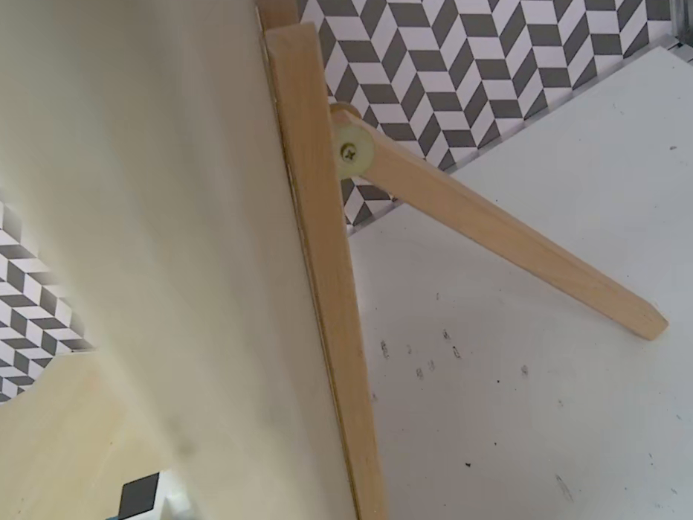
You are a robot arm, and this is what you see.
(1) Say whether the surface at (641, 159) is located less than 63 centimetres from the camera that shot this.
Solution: Yes
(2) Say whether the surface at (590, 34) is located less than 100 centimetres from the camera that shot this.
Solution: Yes
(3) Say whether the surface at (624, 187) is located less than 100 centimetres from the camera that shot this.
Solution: Yes
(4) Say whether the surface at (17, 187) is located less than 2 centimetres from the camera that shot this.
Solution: No
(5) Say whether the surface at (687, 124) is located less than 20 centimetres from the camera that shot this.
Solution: No
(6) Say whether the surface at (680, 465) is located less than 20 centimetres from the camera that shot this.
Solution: No
